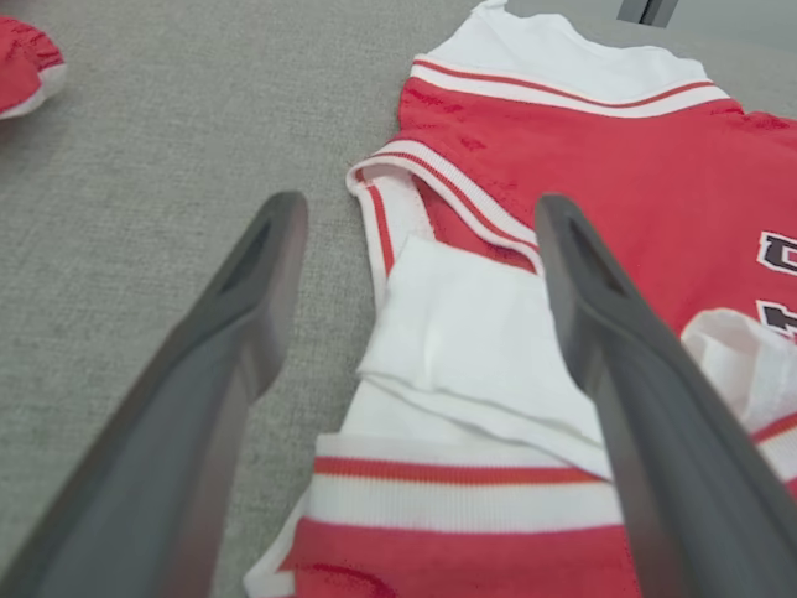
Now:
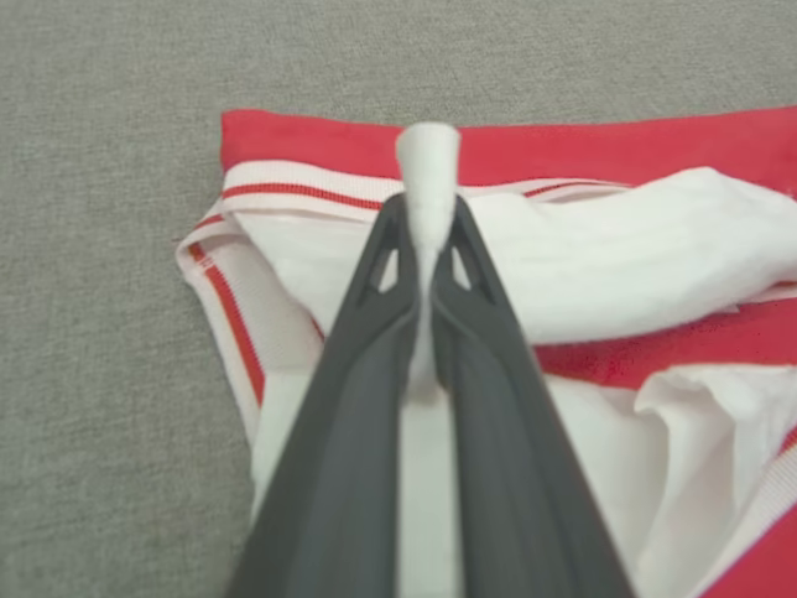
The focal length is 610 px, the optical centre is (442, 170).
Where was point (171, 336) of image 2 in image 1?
[333, 220]
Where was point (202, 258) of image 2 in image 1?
[364, 180]
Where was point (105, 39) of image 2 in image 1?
[320, 37]
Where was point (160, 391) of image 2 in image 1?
[318, 250]
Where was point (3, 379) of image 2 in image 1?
[214, 214]
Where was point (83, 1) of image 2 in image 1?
[307, 12]
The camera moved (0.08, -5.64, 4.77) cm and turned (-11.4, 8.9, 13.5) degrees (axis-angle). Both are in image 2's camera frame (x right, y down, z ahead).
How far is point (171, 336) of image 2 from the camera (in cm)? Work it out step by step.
In image 1: (333, 220)
Lens distortion: small
Without the rotation = (333, 220) rotated by (11.4, -8.9, -13.5) degrees = (233, 135)
Shift in y = 135 - 336 = -201 px
Pixels from centre = 135 - 170 = -35 px
Depth = (focal length * move down - pixels from centre * move ahead) / shift = (610 * (-5.64) - (-35) * 4.77) / (-201) = (-3440.4 - (-166.95)) / (-201) = -3273.45 / (-201) = 16.3 cm
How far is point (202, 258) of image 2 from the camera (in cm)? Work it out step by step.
In image 1: (364, 180)
Lens distortion: small
Without the rotation = (364, 180) rotated by (11.4, -8.9, -13.5) degrees = (254, 87)
Shift in y = 87 - 258 = -171 px
Pixels from centre = 87 - 170 = -83 px
Depth = (focal length * move down - pixels from centre * move ahead) / shift = (610 * (-5.64) - (-83) * 4.77) / (-171) = (-3440.4 - (-395.91)) / (-171) = -3044.49 / (-171) = 17.8 cm
